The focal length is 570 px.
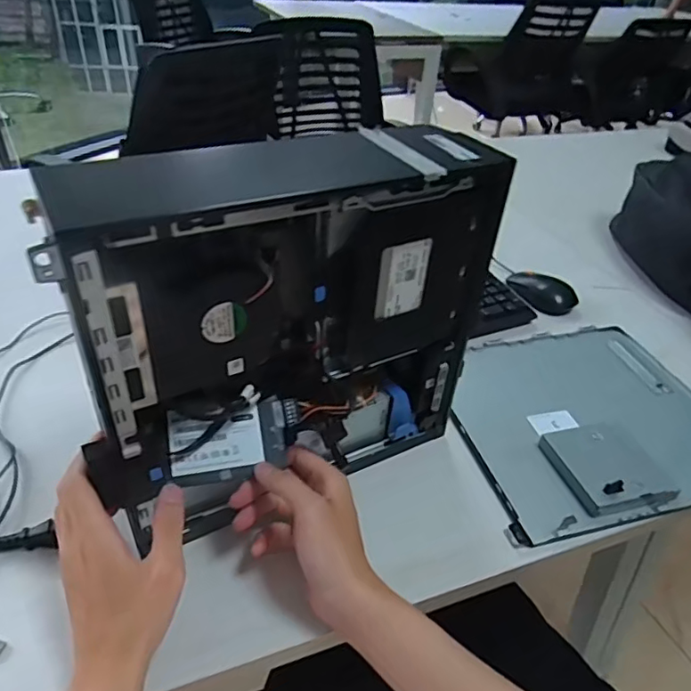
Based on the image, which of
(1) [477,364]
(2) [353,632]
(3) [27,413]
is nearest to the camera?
(2) [353,632]

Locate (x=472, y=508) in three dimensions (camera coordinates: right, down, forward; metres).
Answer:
(0.118, 0.152, 0.526)

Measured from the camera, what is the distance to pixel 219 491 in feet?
1.588

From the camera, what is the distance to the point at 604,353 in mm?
721

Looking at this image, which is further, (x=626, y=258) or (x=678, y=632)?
(x=678, y=632)

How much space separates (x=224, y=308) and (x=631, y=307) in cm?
64.4

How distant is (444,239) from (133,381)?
24.8cm

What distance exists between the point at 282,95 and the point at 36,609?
6.863ft

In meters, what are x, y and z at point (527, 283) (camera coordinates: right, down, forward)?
(0.268, -0.091, 0.832)

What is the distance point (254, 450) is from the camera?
453 millimetres

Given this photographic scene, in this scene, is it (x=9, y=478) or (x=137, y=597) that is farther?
(x=9, y=478)

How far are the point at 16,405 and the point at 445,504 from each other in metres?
0.445

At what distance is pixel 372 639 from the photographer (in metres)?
0.388

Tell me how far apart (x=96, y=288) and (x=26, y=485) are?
0.289 meters

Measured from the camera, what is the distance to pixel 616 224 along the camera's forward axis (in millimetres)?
1002

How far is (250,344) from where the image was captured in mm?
414

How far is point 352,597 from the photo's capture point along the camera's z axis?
1.281 feet

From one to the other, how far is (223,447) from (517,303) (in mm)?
472

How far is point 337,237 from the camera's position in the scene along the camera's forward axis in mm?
392

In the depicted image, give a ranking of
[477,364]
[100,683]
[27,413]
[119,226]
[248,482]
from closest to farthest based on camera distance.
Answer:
[119,226] < [100,683] < [248,482] < [27,413] < [477,364]

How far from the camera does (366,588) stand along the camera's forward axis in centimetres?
39.2

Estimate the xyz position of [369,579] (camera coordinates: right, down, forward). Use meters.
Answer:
(0.017, 0.165, 0.399)

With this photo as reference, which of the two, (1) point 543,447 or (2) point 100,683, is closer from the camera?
(2) point 100,683
